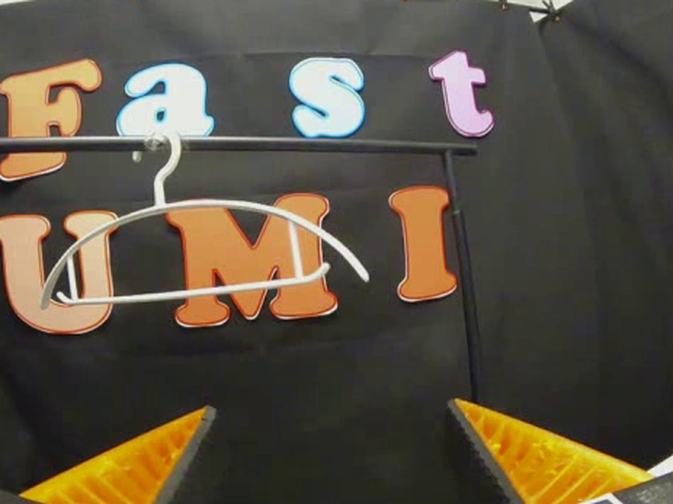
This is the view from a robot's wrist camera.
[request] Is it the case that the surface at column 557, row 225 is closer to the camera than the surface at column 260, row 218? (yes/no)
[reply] No.
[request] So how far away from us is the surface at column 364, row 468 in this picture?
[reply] 104.3 cm.
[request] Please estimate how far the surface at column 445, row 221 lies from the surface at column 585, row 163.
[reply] 58.4 cm.
